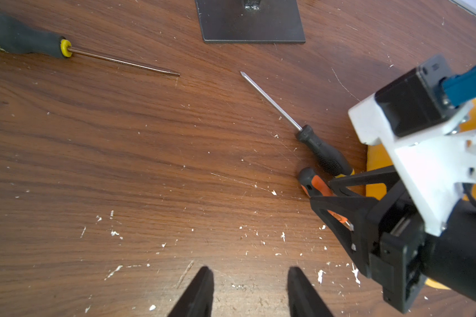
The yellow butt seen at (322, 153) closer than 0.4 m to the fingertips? Yep
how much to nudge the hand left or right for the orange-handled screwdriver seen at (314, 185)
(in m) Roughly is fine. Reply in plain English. Relative to the jaws, the side-to-side position of the orange-handled screwdriver seen at (314, 185) is 0.08 m right.
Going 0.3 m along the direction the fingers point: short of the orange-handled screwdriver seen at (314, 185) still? Nope
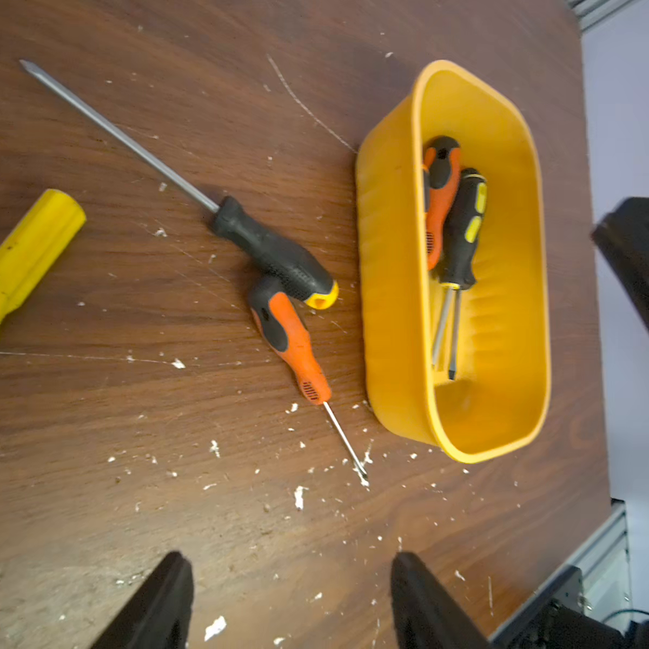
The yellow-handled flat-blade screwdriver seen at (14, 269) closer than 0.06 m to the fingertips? Nope
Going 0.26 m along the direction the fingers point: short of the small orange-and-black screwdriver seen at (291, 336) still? Nope
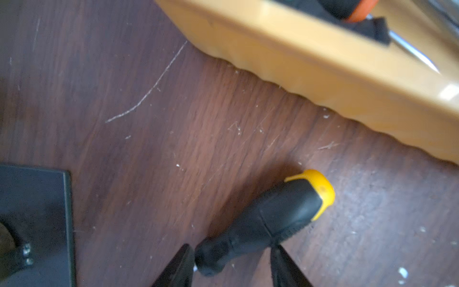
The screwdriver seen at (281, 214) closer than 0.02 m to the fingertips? Nope
